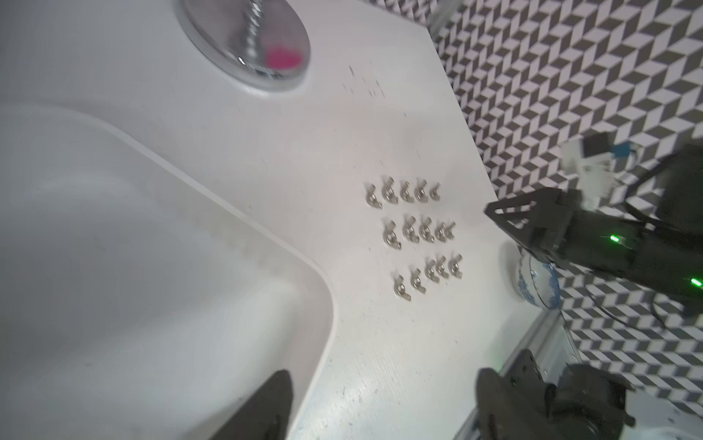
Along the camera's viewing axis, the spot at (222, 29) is 271 millimetres out.
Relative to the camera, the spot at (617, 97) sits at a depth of 440 millimetres.
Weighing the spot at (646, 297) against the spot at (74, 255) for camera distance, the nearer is the spot at (74, 255).
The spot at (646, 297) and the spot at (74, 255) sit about 804 millimetres from each other.
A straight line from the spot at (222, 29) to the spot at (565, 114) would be 605 millimetres long.
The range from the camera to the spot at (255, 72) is 288 millimetres.
